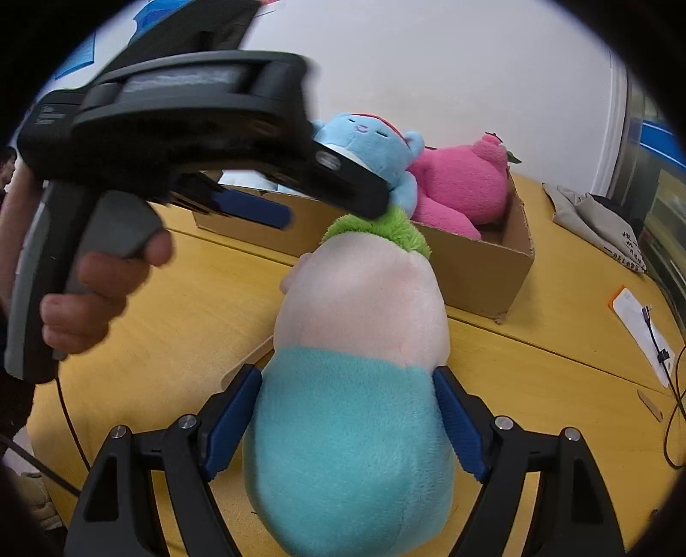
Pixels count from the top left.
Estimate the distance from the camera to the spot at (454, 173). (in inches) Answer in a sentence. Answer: It's 11.8 in away.
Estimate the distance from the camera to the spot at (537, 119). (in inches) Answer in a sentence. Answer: It's 21.1 in away.
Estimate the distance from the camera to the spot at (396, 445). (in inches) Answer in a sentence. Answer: It's 3.1 in away.
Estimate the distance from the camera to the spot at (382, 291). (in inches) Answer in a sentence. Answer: It's 4.5 in away.
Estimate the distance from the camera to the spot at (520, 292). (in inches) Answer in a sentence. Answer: It's 10.4 in away.
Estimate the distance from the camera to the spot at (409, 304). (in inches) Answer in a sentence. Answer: It's 4.5 in away.
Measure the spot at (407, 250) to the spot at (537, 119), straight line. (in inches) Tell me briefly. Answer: 36.1 in or so.
